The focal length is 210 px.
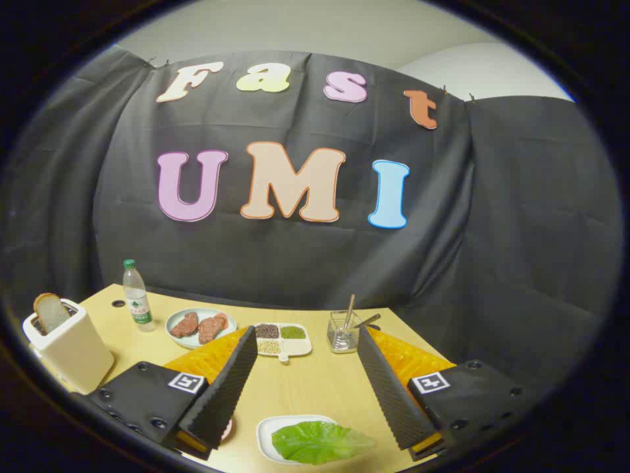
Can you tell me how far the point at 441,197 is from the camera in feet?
2.812

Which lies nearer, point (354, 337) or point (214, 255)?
point (354, 337)

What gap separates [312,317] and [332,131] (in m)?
0.824

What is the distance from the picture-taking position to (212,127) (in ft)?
2.316

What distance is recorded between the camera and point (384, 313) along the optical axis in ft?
2.385

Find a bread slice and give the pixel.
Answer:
(50,310)

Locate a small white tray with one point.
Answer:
[268, 430]

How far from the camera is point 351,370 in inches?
15.67

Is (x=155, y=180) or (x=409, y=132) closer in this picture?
(x=155, y=180)

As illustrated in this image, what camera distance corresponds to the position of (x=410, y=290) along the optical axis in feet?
2.928

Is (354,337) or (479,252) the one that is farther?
(479,252)

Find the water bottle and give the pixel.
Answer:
[138, 295]

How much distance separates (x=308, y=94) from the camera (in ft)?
2.508

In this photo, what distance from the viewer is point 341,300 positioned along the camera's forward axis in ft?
2.833

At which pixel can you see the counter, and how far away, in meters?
(297,387), 0.330 meters

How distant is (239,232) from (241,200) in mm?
137

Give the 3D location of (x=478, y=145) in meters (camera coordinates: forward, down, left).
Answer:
(0.814, -0.583, -0.882)

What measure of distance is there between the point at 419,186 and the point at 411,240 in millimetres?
289

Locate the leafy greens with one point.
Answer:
[319, 441]

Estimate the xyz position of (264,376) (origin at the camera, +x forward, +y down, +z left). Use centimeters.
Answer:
(35.7, 33.9, 11.0)

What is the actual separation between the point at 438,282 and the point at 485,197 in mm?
536

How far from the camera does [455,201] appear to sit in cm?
87.8

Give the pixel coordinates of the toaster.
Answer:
(71,349)
